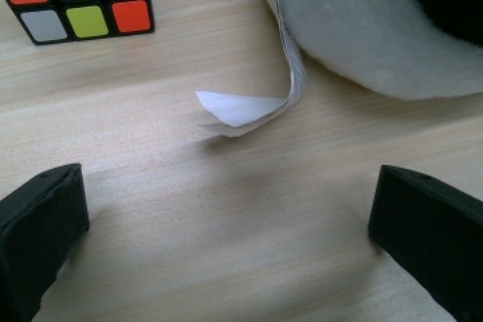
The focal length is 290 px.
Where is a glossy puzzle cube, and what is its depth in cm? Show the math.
Position in the image: (57, 20)
Endpoints: (20, 22), (153, 22)
Size in pixels = 153 - 20 = 133 px
Real size: about 5.5 cm
Depth = focal length * real size / size in pixels = 290 * 5.5 / 133 = 12.0 cm
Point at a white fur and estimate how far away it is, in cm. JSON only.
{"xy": [373, 38], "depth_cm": 8.1}
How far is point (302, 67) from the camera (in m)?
0.121
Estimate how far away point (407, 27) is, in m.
0.073
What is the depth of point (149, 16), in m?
0.127
